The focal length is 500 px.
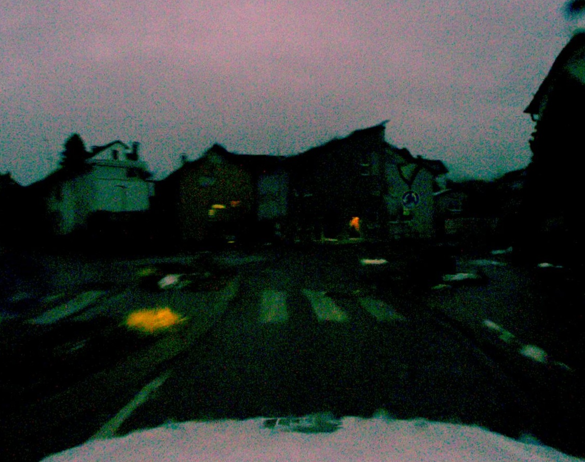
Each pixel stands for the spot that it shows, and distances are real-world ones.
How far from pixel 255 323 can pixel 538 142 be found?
14.7 metres

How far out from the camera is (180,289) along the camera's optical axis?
12106 millimetres

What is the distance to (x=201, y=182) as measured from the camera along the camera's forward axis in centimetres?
5862

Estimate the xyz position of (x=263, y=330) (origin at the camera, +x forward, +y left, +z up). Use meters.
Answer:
(7.53, 0.44, -1.48)

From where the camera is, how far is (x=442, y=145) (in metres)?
15.1

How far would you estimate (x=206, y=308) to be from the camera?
377 inches

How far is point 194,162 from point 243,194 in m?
6.86

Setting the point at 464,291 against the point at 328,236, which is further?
the point at 328,236

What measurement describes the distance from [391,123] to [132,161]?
36277 mm

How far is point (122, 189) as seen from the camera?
42.9 metres

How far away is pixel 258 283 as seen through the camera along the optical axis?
13929 millimetres

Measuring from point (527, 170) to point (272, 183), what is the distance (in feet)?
118

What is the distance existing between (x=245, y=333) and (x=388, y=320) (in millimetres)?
2445

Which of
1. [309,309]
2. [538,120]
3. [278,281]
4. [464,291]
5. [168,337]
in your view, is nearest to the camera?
[168,337]

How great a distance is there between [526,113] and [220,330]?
18.8m

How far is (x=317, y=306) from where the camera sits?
9663 millimetres

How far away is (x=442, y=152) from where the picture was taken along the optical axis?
50.1 feet

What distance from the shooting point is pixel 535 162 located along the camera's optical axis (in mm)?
18098

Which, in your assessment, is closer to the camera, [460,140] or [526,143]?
[460,140]

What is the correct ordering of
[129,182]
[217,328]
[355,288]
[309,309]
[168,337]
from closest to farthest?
[168,337] < [217,328] < [309,309] < [355,288] < [129,182]

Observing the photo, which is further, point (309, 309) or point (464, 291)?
point (464, 291)

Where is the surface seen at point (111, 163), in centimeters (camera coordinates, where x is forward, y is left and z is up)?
(4230, 1520, 557)

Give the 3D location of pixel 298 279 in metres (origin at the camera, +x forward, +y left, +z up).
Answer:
(15.15, -0.17, -1.43)
